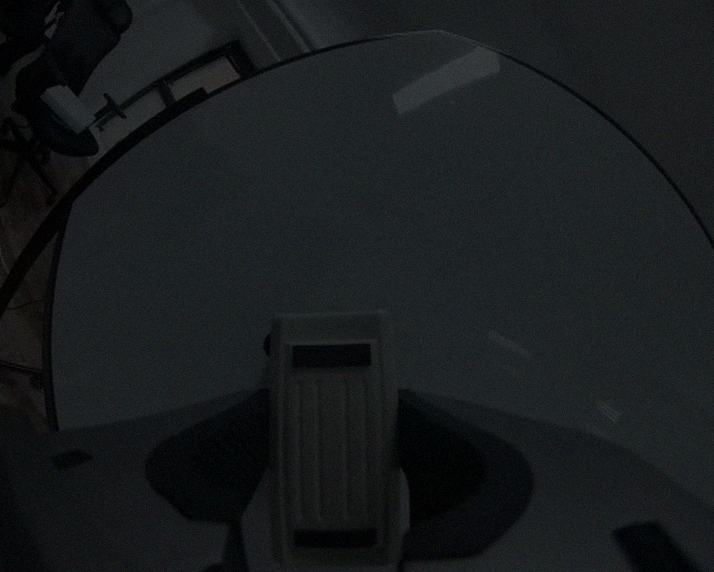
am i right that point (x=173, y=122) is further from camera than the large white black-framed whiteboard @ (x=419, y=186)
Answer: yep
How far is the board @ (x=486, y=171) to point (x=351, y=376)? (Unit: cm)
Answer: 18.4 cm
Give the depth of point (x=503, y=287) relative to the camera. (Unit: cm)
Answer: 12.6 cm
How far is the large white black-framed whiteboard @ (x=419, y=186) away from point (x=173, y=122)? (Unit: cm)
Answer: 41.0 cm
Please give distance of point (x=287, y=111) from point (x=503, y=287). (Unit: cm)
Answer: 27.7 cm
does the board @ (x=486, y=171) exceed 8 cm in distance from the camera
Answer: yep
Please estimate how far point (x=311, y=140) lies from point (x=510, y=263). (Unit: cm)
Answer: 19.4 cm
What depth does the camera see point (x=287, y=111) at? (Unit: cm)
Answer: 21.6 cm
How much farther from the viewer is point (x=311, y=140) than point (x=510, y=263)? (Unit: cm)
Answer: 5.7 cm
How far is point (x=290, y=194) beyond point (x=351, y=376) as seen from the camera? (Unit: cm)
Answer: 7.5 cm
